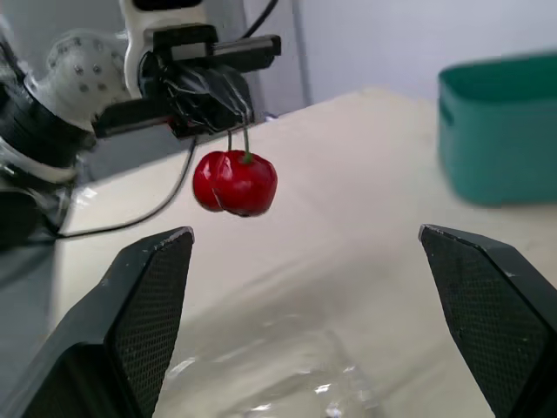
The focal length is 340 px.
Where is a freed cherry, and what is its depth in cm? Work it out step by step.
Pixel: (244, 180)
Opposite edges: (213, 175), (275, 192)
Span in the image = √((275 − 213)² + (192 − 175)²) = 64 px
Actual span ≈ 3.2 cm
Distance = focal length × actual span / span in the image = 340 × 3.2 / 64 = 17.0 cm
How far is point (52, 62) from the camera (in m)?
0.221
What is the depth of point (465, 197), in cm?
45.3
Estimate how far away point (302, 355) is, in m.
0.323
